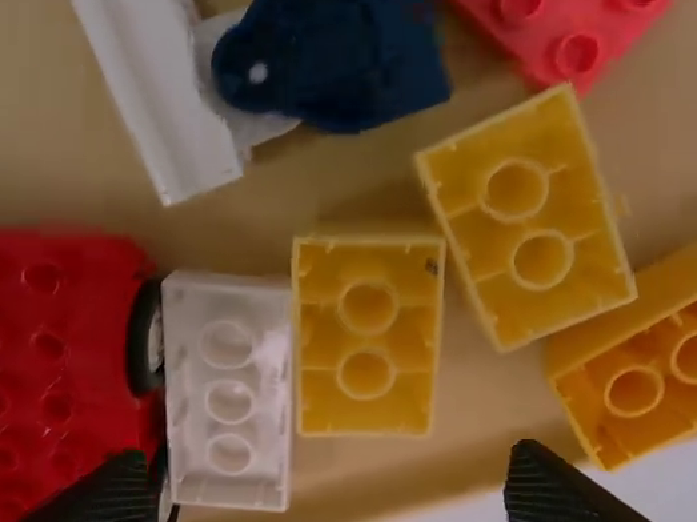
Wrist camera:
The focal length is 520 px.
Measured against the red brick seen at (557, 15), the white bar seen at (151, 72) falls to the left in the image.
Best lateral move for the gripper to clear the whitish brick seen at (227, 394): right.
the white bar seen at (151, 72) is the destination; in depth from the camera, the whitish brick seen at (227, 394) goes closer
